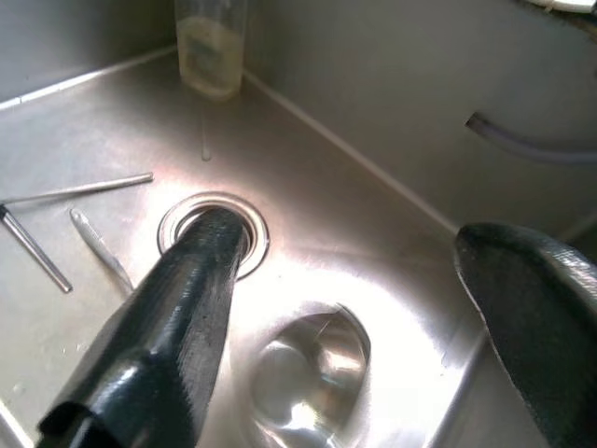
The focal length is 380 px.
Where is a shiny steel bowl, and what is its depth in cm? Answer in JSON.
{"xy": [308, 373], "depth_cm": 32.1}
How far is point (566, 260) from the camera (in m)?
0.070
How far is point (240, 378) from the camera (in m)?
0.308
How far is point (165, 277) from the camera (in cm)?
6.6
